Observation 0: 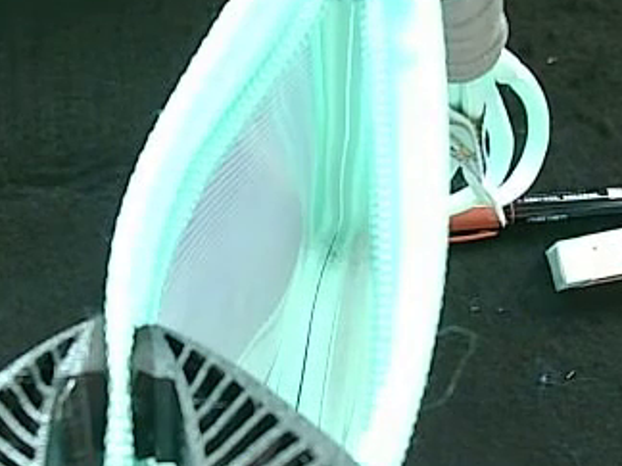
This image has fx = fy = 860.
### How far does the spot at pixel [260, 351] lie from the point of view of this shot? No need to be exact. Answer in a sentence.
The depth is 193 millimetres.

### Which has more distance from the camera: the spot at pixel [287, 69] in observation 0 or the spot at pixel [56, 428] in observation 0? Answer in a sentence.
It's the spot at pixel [287, 69] in observation 0.

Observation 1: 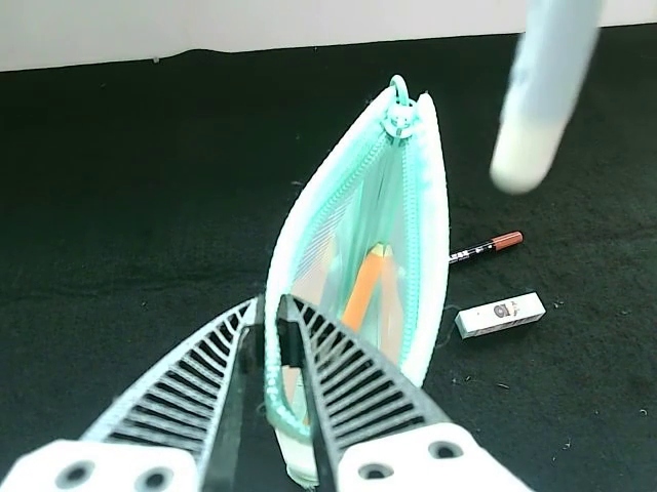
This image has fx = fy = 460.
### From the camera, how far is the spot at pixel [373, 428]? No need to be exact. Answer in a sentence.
It's roughly 86 millimetres from the lens.

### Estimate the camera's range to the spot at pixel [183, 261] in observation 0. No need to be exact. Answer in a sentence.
The depth is 164 millimetres.

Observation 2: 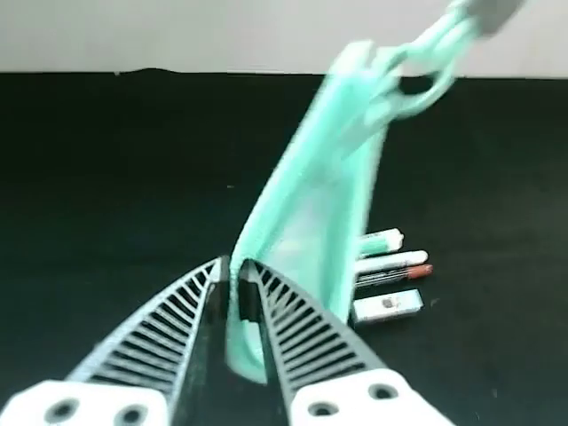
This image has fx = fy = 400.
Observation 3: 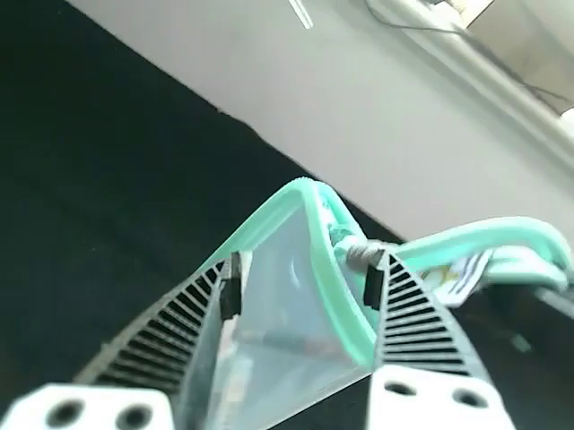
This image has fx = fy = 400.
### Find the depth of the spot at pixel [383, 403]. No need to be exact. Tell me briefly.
73 millimetres, roughly.

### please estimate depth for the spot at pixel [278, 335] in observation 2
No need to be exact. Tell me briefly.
99 millimetres, roughly.

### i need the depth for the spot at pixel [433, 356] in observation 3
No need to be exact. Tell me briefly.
87 millimetres, roughly.

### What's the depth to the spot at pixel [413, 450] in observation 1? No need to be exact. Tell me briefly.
77 millimetres or so.

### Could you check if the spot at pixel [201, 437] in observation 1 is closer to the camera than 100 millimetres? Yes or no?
Yes.

